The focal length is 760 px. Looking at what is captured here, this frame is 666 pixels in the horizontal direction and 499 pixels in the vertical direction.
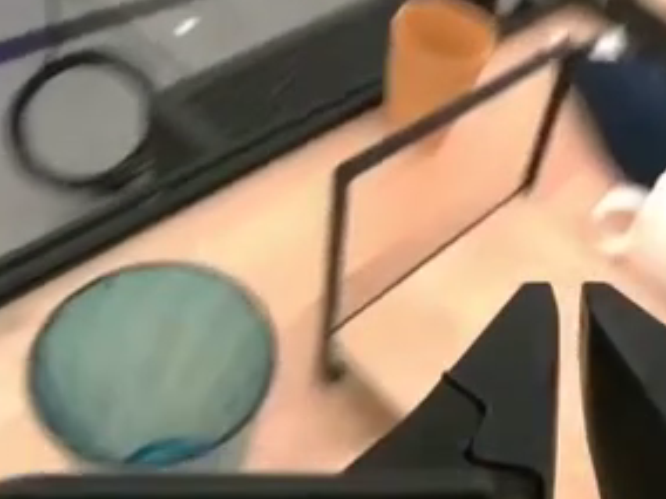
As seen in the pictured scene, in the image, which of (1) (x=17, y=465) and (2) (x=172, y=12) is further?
(2) (x=172, y=12)

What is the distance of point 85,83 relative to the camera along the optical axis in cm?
175.6

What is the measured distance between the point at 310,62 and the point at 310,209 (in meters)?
0.560

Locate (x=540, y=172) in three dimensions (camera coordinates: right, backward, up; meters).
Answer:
(0.178, -0.636, 0.066)

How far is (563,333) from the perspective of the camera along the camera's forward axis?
476 millimetres

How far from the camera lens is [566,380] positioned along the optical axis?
46.2 centimetres

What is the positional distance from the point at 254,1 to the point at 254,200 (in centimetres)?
168.3

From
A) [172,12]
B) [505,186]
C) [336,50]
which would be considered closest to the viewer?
[505,186]

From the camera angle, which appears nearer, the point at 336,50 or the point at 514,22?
the point at 514,22

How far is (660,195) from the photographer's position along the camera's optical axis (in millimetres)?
550

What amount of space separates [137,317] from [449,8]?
373 millimetres

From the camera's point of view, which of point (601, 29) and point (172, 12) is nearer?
point (601, 29)

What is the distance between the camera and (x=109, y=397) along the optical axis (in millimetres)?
352

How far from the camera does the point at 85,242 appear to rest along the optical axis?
0.522m

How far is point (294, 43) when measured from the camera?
1.111 meters

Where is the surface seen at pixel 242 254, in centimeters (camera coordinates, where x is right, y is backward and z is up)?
(-5.9, -55.0, -0.2)

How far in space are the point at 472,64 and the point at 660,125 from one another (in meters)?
0.218

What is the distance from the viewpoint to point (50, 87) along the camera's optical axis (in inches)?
68.05

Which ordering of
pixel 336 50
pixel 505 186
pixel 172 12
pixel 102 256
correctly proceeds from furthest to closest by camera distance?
pixel 172 12 → pixel 336 50 → pixel 505 186 → pixel 102 256

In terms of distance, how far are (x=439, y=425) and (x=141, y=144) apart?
1.636m

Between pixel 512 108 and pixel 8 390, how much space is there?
1.481ft

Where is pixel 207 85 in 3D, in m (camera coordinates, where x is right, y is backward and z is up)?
(-0.160, -1.041, 0.217)

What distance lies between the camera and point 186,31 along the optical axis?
200.9 cm
